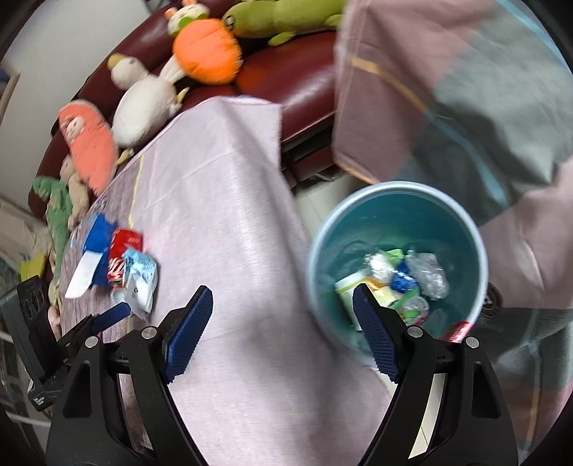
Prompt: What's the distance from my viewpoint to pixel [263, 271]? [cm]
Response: Close to 22.4 cm.

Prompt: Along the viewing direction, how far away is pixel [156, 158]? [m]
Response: About 0.421 m.

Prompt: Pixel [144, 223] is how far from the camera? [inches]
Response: I'd say 13.4 in.

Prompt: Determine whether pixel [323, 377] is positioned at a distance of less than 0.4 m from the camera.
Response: yes

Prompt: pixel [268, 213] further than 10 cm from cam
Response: yes

